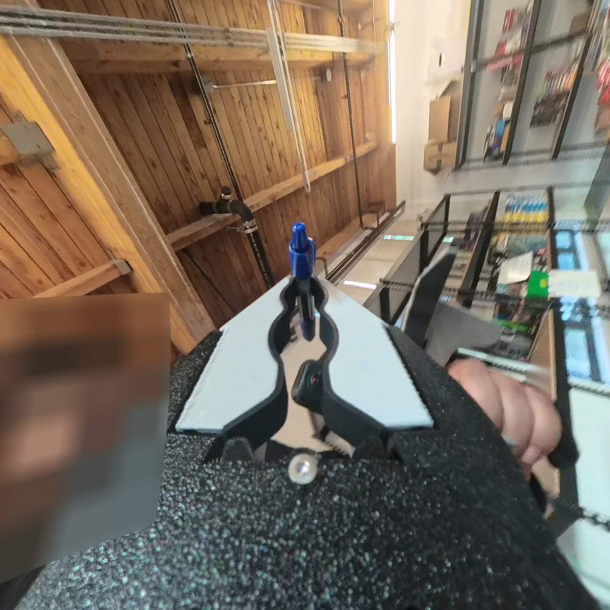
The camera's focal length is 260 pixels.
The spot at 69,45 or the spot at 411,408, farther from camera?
My answer is the spot at 69,45.
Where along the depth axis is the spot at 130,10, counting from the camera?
Close to 6.1ft.
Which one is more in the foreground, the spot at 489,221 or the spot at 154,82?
The spot at 154,82 sits closer.
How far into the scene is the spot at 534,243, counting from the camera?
Looks like 7.4ft.
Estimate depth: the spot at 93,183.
It's about 4.9ft away.
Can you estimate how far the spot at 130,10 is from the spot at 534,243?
The distance is about 12.1ft.
